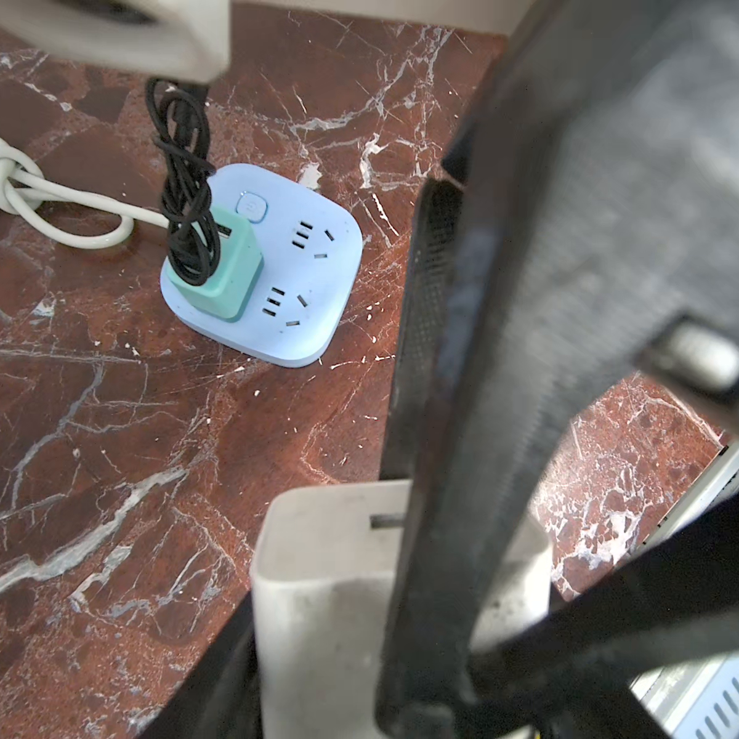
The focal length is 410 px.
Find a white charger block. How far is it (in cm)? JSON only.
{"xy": [305, 232], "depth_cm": 24.6}
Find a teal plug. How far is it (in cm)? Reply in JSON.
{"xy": [219, 298], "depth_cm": 19.2}
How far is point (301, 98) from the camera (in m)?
0.29
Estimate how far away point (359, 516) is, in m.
0.08
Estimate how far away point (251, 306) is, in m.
0.23
